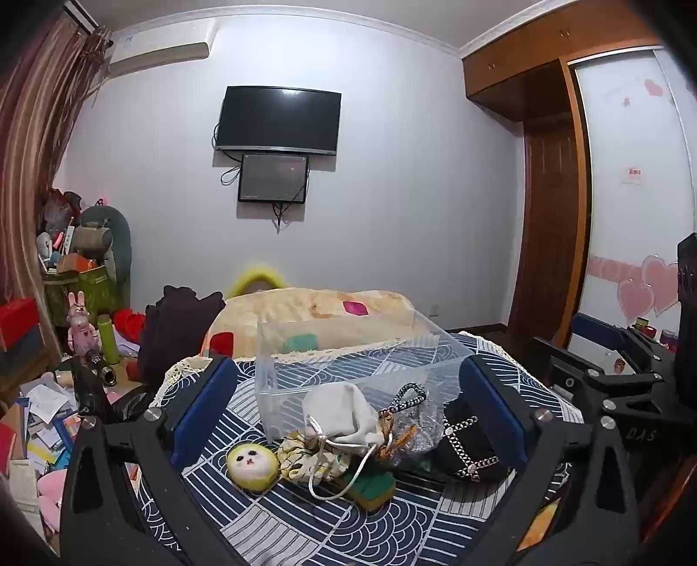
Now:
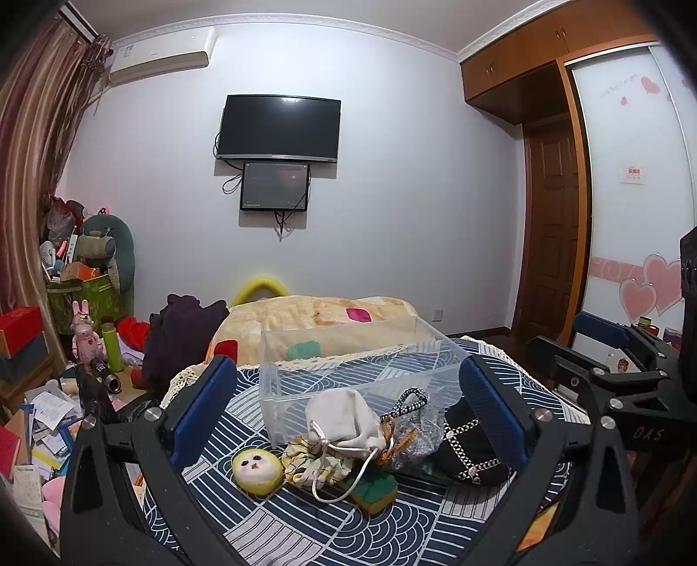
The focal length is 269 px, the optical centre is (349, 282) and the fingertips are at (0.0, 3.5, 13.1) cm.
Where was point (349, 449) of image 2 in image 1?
[347, 445]
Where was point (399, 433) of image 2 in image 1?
[398, 429]
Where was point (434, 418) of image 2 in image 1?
[433, 414]
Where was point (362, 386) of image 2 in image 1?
[359, 380]
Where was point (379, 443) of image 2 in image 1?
[377, 438]
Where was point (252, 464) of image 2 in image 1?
[247, 459]
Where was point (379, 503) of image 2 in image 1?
[376, 500]
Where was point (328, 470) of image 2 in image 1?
[325, 466]
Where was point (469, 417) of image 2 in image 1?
[468, 414]
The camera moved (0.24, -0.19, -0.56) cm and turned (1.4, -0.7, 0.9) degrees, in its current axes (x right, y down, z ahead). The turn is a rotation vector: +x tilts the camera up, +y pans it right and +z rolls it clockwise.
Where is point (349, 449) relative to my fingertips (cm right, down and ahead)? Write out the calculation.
In image 1: (347, 445)
Lens distortion: too large to triangulate
Depth by eye ≈ 18.2 cm
Right of the camera ≈ 0.0 cm
Down from the camera ≈ 13.1 cm
From the fingertips = (right, down, depth) - fingertips = (0.0, 13.1, 18.2) - (0.0, 3.5, 13.1) = (0.0, 9.6, 5.1) cm
Is that point where the fingertips would close? no
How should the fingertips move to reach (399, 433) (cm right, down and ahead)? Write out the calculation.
In image 1: (398, 429)
Lens distortion: too large to triangulate
Depth by eye ≈ 20.2 cm
Right of the camera ≈ 4.3 cm
Down from the camera ≈ 13.0 cm
From the fingertips = (right, down, depth) - fingertips = (4.3, 13.0, 20.2) - (0.0, 3.5, 13.1) = (4.3, 9.5, 7.1) cm
Is that point where the fingertips would close? no
